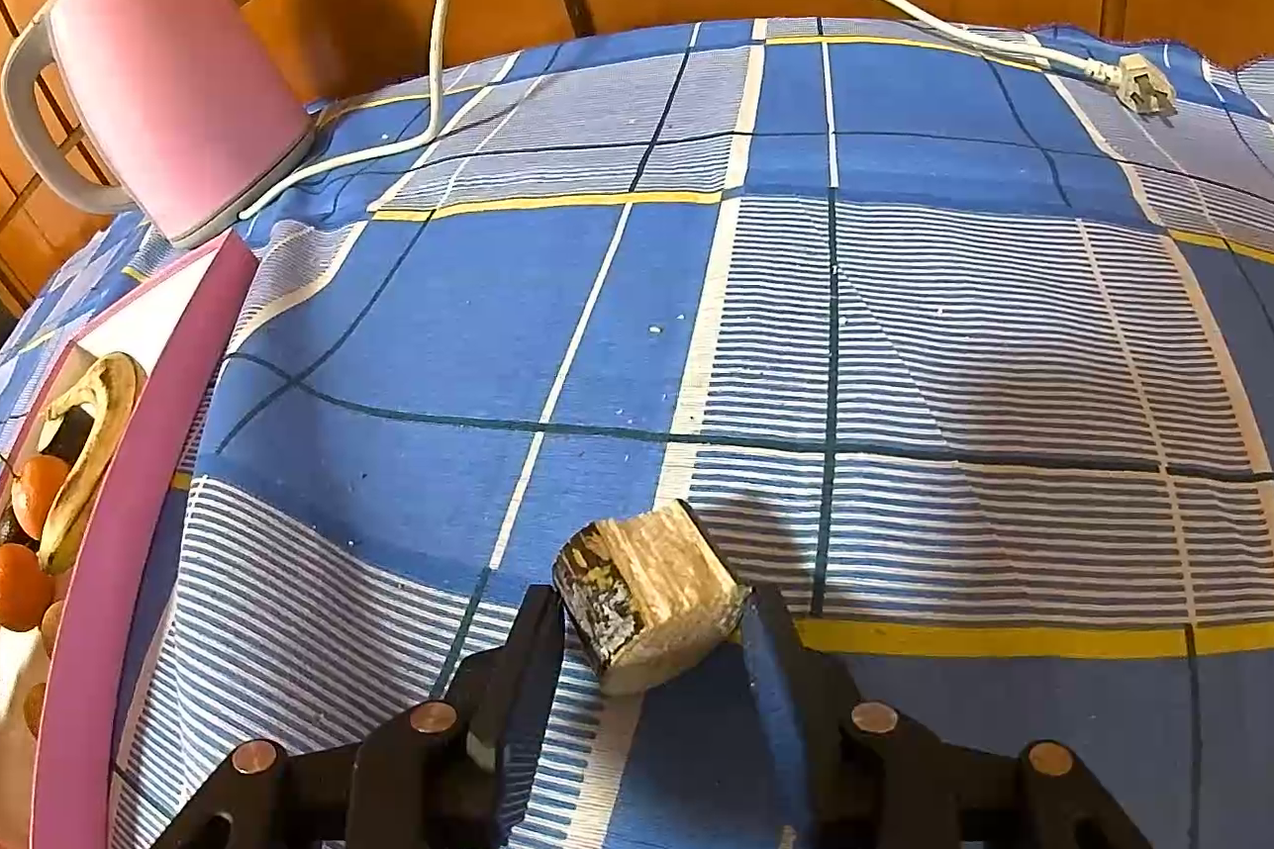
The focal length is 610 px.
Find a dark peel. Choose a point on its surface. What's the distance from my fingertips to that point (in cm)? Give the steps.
Where the fingertips would meet: pixel (656, 607), depth ≈ 12.9 cm
Dark peel: pixel (650, 606), depth ≈ 10.2 cm
Forward = object depth − fingertip depth = 10.2 − 12.9 = -2.7 cm
Right of the fingertips ≈ -0.1 cm
Down from the fingertips ≈ -0.8 cm
Straight-line distance = √(forward² + right² + down²) = √((-2.7)² + (-0.1)² + (-0.8)²) = 2.8 cm
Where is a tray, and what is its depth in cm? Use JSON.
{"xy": [141, 521], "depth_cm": 16.0}
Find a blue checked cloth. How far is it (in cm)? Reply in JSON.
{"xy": [962, 343], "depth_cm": 15.2}
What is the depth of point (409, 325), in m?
0.202
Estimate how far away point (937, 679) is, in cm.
10.5
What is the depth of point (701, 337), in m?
0.172
